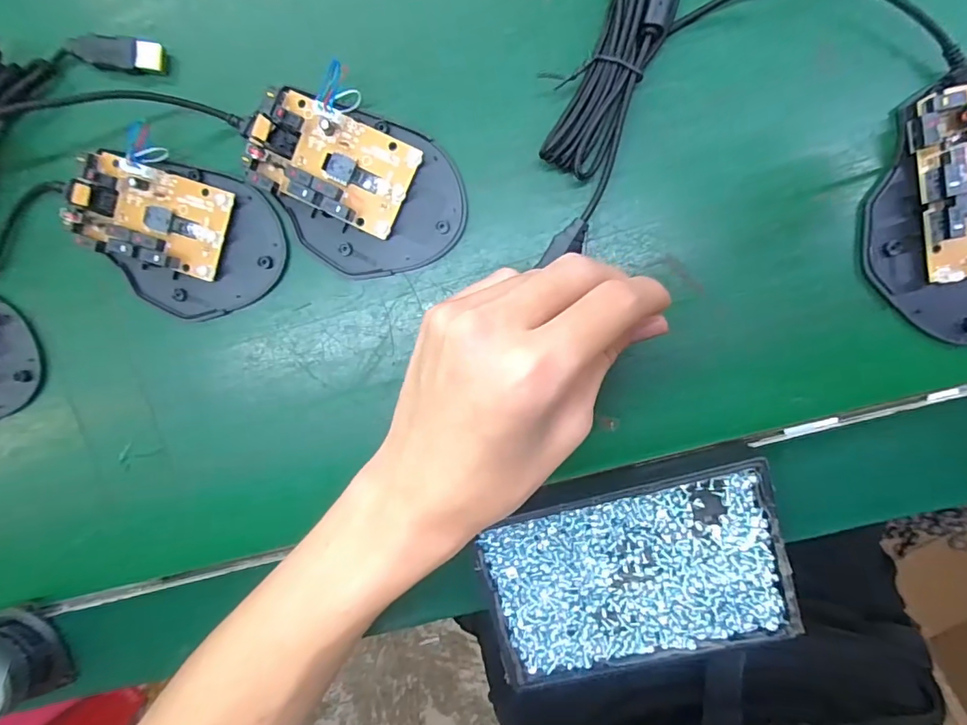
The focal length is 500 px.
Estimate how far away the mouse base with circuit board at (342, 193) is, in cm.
22.8
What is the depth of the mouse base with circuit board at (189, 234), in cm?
23.7
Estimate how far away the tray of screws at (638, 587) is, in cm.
23.6
